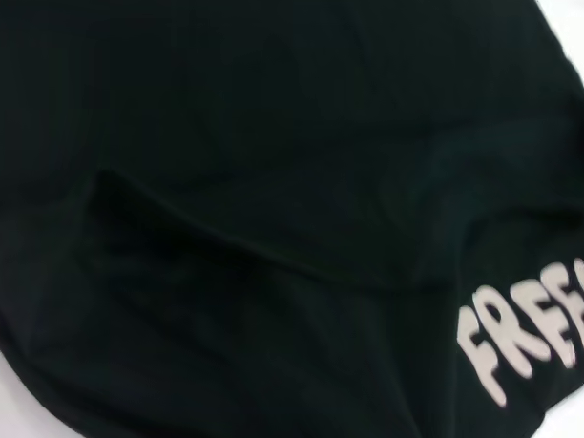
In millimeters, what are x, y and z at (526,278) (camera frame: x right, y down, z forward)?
(145, 37, 364)

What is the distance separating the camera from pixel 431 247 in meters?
0.327

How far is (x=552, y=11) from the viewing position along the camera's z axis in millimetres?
570

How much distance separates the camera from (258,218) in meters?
0.285

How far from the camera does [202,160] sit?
11.16 inches

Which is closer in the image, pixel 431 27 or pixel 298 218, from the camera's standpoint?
pixel 298 218

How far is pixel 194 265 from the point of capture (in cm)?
25.5

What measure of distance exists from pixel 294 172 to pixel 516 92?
0.745 ft

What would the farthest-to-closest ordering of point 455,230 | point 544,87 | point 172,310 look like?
point 544,87
point 455,230
point 172,310

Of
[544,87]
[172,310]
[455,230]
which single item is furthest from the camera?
[544,87]

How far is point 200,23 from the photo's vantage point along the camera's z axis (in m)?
0.318

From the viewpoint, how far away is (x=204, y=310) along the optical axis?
0.249 m

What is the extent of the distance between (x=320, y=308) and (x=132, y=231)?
93 mm

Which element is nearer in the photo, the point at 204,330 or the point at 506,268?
the point at 204,330

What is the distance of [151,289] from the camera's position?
0.794ft

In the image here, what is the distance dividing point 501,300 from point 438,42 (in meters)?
0.191

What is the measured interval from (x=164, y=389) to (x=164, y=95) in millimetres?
142

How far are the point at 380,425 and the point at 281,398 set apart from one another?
0.165 ft

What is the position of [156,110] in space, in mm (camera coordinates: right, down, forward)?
(-65, -53, 282)

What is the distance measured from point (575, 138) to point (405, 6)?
17.2 cm

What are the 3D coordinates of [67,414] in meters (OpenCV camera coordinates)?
(-0.081, 0.071, 0.212)

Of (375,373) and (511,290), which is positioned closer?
(375,373)

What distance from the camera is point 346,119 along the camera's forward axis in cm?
34.4
